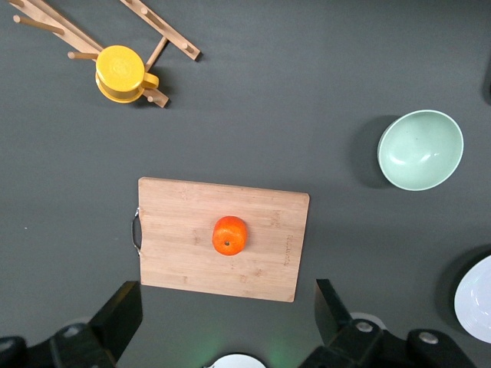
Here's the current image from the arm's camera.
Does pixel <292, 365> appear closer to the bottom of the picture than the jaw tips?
Yep.
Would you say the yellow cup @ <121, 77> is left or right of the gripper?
Easy: left.
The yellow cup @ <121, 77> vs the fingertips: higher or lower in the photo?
In the photo, the yellow cup @ <121, 77> appears higher than the fingertips.
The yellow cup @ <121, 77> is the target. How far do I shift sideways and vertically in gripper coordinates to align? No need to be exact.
You'd move 7 in to the left and 8 in up.
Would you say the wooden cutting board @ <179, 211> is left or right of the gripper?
Easy: left.
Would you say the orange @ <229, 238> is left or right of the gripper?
Easy: left.
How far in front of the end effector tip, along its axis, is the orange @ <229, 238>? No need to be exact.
Still 14 in.
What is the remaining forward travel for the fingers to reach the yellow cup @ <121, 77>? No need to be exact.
Estimated 11 in.
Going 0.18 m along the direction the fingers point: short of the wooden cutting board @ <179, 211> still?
Yep
